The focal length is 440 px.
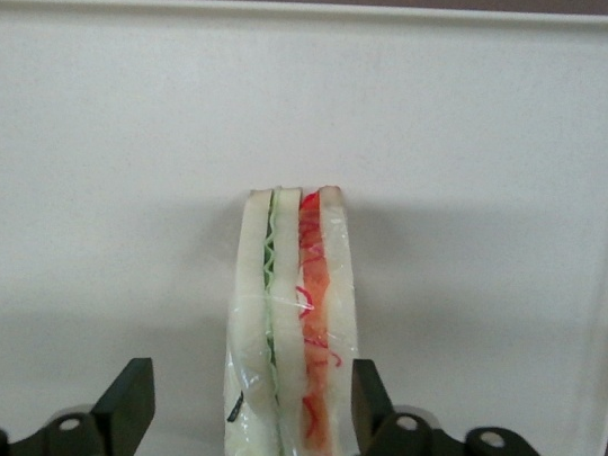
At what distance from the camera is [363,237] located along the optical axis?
0.226 meters

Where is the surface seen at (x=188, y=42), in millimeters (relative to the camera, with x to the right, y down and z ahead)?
(-54, -86, 201)

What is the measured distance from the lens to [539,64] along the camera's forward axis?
0.214 m

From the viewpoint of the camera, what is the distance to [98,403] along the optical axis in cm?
11.9

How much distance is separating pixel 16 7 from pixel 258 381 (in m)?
0.197

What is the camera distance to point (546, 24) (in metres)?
0.211

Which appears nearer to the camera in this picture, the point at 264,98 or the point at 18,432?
the point at 264,98

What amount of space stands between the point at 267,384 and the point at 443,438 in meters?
0.081

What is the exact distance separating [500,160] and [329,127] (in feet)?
0.289

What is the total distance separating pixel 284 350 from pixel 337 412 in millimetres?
37

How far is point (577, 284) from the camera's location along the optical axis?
0.788ft

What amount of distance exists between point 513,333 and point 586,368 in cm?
5.0

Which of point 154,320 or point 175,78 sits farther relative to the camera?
point 154,320

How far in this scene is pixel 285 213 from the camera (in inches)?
8.23

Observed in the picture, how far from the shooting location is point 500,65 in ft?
0.699

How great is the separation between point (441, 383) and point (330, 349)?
103 millimetres

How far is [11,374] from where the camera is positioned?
22.9cm

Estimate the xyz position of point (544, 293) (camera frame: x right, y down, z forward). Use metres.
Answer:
(0.130, 0.035, 0.240)

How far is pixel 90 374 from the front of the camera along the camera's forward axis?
0.232 meters

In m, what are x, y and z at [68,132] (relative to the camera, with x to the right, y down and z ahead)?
(-0.113, -0.046, 0.205)

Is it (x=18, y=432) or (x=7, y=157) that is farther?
(x=18, y=432)
